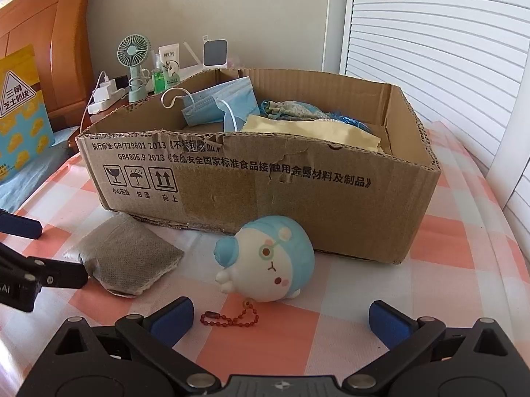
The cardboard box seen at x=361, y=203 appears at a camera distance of 14.4 centimeters.
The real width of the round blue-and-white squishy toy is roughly 4.9 centimeters.
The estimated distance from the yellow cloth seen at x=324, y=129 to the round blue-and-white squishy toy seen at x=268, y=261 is 18.3 centimeters.
